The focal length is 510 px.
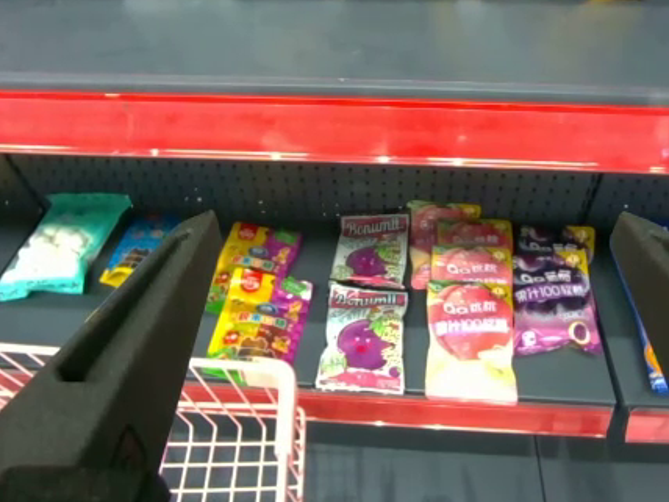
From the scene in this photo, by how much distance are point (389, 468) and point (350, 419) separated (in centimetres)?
10.2

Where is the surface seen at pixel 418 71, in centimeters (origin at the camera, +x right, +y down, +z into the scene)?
(5.5, -11.7, 32.6)

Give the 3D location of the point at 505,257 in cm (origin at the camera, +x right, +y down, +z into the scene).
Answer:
(24.6, 0.9, 71.0)

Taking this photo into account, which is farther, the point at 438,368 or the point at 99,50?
the point at 438,368

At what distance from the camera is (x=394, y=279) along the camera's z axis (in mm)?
711

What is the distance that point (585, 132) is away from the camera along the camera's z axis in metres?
0.292

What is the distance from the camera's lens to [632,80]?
1.007 ft

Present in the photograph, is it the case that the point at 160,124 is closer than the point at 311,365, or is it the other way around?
the point at 160,124

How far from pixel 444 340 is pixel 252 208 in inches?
15.25

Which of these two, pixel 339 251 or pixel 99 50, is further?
pixel 339 251

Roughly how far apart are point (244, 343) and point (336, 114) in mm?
419

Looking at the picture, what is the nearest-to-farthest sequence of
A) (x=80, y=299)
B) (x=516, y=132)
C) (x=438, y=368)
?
(x=516, y=132) < (x=438, y=368) < (x=80, y=299)

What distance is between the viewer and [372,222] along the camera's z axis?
776 mm

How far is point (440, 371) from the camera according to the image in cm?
62.9

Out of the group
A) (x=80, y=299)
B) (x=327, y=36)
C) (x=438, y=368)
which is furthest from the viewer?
(x=80, y=299)

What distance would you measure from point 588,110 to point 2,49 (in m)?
0.409

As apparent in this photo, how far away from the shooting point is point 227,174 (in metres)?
0.802

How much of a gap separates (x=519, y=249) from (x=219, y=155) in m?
0.533

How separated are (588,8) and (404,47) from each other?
16.3 cm

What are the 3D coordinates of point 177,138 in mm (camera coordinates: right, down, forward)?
(-99, -71, 331)

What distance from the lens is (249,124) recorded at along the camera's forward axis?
320mm

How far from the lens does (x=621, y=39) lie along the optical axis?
0.345m

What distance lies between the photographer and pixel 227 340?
661 mm
